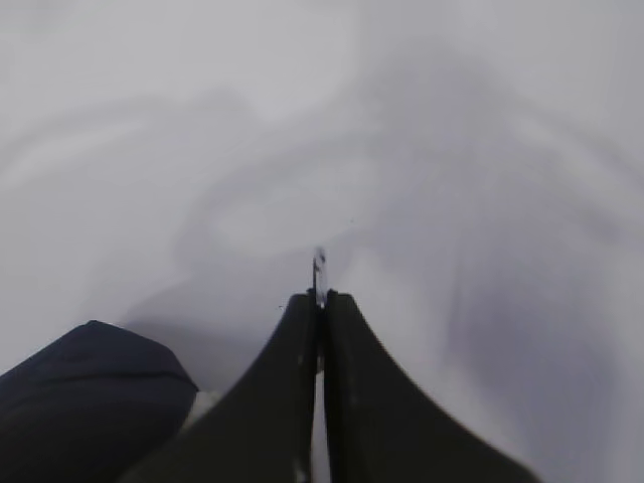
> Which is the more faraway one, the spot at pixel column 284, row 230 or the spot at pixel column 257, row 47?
spot at pixel column 257, row 47
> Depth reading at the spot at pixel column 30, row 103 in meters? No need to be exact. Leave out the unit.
0.31
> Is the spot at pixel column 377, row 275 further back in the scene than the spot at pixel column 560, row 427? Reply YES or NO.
YES.
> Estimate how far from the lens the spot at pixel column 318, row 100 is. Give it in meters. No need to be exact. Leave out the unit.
0.28
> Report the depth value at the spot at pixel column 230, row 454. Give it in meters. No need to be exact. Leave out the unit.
0.06
